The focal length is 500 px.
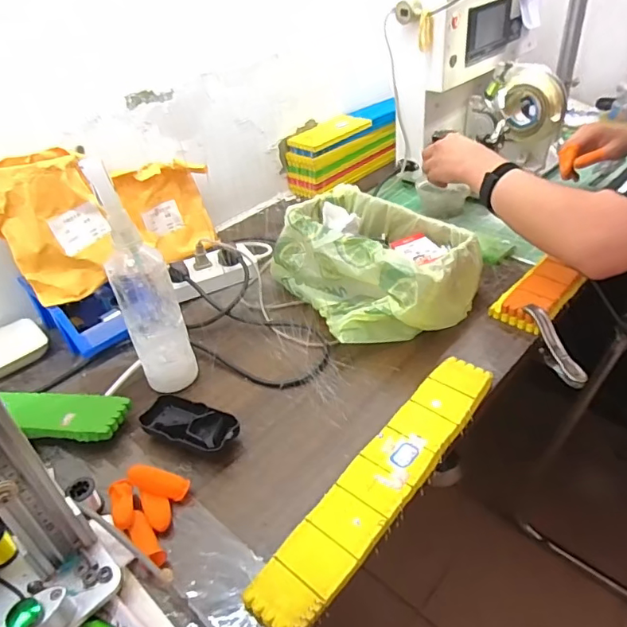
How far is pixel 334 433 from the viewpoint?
0.554m

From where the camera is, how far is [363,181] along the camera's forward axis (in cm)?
113.9

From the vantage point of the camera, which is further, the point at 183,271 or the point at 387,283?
the point at 183,271

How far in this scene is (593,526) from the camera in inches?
40.95

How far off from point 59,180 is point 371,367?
1.497ft

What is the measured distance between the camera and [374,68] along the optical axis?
107.5cm

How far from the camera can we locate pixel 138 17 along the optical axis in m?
0.721

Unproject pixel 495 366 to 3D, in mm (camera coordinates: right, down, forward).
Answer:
(218, 64, 603)

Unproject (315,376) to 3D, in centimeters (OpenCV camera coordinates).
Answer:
(0.2, 7.7, 61.2)

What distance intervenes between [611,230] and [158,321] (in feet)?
1.703

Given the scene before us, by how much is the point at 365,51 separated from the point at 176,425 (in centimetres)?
87.0

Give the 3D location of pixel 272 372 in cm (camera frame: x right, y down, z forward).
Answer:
(-5.1, 7.4, 63.0)

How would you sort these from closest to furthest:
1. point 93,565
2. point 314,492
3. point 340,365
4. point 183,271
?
point 93,565
point 314,492
point 340,365
point 183,271

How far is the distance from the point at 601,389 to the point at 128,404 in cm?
72.3

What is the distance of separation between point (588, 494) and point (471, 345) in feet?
2.201

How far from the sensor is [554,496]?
1087 mm

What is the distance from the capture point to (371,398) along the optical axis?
581 mm

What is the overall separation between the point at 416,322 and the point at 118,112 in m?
0.533

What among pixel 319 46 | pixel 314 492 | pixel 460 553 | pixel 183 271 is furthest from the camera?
pixel 460 553

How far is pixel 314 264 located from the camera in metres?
0.727

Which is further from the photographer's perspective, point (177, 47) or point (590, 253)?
point (177, 47)

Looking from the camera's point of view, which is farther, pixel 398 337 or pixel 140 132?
pixel 140 132

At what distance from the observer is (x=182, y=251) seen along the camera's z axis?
85.6cm
